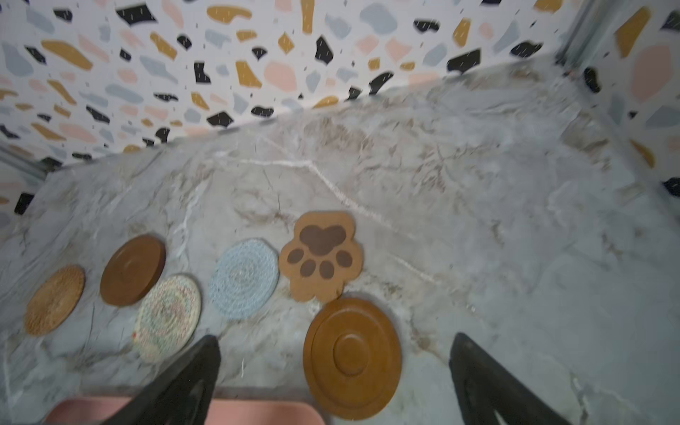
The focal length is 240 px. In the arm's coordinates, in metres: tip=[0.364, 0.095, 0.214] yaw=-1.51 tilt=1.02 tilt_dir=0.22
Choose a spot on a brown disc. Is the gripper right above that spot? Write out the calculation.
Brown disc: at (352, 349)
Going straight down, the gripper lands at: (378, 355)
Error right in the image ~ -0.029 m
Error up in the image ~ 0.006 m
Image right, in the arm's axes = (cos(yaw), sin(yaw)) = (cos(-1.51), sin(-1.51)) = (0.061, -0.998)
Image up, in the arm's axes = (-sin(yaw), cos(yaw)) = (0.998, 0.061)
Move = error right * image right + error up * image up = -0.029 * (0.061, -0.998) + 0.006 * (0.998, 0.061) = (0.004, 0.029) m
Goal = tip + move = (0.364, 0.095) + (0.004, 0.029) = (0.368, 0.124) m
Length of the move = sqrt(0.004**2 + 0.029**2) = 0.029 m
Lined up (within 0.02 m)? 0.029 >= 0.02, so no
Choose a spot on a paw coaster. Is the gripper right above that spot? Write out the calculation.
Paw coaster: at (322, 257)
Going straight down, the gripper lands at: (378, 355)
Error right in the image ~ -0.065 m
Error up in the image ~ 0.108 m
Image right, in the arm's axes = (cos(yaw), sin(yaw)) = (cos(-1.51), sin(-1.51)) = (0.061, -0.998)
Image up, in the arm's axes = (-sin(yaw), cos(yaw)) = (0.998, 0.061)
Move = error right * image right + error up * image up = -0.065 * (0.061, -0.998) + 0.108 * (0.998, 0.061) = (0.104, 0.071) m
Goal = tip + move = (0.364, 0.095) + (0.104, 0.071) = (0.468, 0.166) m
Length of the move = sqrt(0.104**2 + 0.071**2) = 0.126 m
Lined up (within 0.02 m)? 0.126 >= 0.02, so no
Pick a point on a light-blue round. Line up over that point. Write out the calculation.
Light-blue round: at (244, 281)
Going straight down, the gripper lands at: (378, 355)
Error right in the image ~ -0.178 m
Error up in the image ~ 0.087 m
Image right, in the arm's axes = (cos(yaw), sin(yaw)) = (cos(-1.51), sin(-1.51)) = (0.061, -0.998)
Image up, in the arm's axes = (-sin(yaw), cos(yaw)) = (0.998, 0.061)
Move = error right * image right + error up * image up = -0.178 * (0.061, -0.998) + 0.087 * (0.998, 0.061) = (0.076, 0.183) m
Goal = tip + move = (0.364, 0.095) + (0.076, 0.183) = (0.440, 0.278) m
Length of the move = sqrt(0.076**2 + 0.183**2) = 0.198 m
Lined up already (within 0.02 m)? 0.198 >= 0.02, so no
